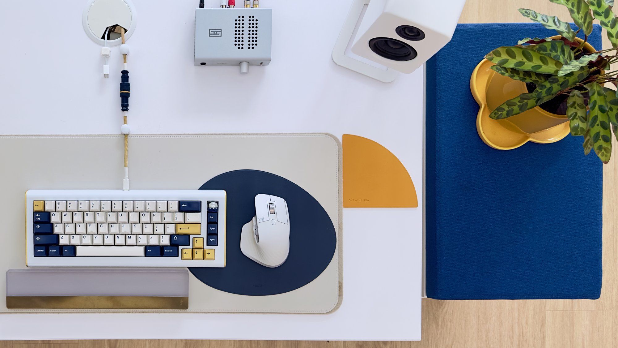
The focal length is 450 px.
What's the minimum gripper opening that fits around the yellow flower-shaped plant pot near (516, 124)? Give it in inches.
7.0 inches.
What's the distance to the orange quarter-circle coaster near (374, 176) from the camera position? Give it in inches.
30.5 inches.
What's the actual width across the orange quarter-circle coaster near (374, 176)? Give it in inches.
4.9 inches.
